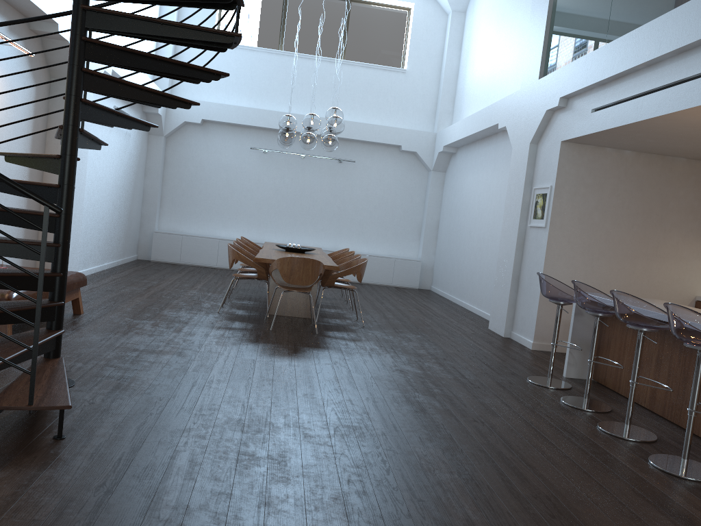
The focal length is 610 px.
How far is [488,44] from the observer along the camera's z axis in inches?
433

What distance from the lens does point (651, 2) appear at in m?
5.51

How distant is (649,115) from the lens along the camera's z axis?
5422mm

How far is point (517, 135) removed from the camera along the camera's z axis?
326 inches

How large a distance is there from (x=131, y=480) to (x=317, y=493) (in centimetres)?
85

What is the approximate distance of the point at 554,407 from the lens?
4.85m

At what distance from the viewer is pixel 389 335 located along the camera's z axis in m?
7.17

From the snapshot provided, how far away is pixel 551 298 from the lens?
5506 mm

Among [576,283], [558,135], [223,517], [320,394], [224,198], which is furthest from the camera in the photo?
[224,198]

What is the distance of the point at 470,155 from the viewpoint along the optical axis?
37.2ft

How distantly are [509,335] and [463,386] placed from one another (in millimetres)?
3061

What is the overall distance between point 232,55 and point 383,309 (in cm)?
669

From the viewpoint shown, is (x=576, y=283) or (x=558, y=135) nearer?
(x=576, y=283)

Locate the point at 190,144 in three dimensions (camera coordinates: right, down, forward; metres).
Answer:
(-3.34, -2.48, 12.67)

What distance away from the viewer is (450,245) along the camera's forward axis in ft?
39.6

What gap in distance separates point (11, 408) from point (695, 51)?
5.41 metres

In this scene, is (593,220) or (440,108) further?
(440,108)

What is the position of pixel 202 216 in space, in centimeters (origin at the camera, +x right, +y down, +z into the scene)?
(-311, -99, 1282)

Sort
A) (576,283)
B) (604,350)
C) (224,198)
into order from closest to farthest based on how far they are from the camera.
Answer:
(576,283) < (604,350) < (224,198)

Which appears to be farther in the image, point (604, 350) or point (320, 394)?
point (604, 350)

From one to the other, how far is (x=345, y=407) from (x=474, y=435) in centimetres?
90

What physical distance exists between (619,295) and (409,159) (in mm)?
9278

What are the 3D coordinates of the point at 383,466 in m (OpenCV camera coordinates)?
(0.17, 1.09, 3.26)
